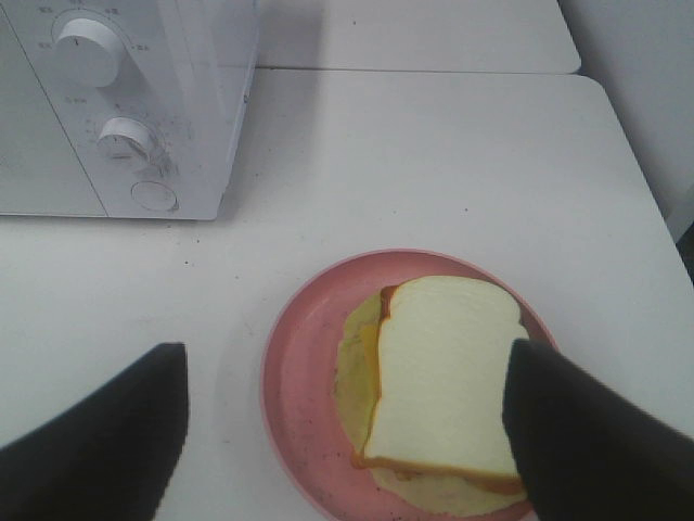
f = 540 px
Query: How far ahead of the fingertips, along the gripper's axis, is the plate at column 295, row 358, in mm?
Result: The plate at column 295, row 358 is 243 millimeters ahead.
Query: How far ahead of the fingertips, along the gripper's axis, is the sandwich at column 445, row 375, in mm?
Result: The sandwich at column 445, row 375 is 193 millimeters ahead.
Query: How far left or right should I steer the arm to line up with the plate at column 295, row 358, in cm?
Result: From here, 3.3 centimeters to the left.
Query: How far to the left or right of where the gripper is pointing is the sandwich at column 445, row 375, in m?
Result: 0.068 meters to the right to line up with the sandwich at column 445, row 375.
